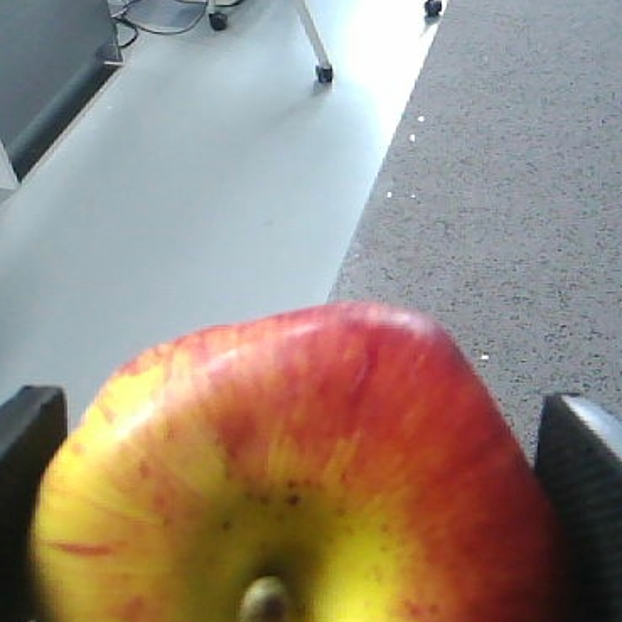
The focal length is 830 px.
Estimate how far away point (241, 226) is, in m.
2.040
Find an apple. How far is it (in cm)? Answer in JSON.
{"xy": [294, 491], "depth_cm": 9.7}
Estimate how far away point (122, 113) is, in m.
2.434
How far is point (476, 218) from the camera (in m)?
0.724
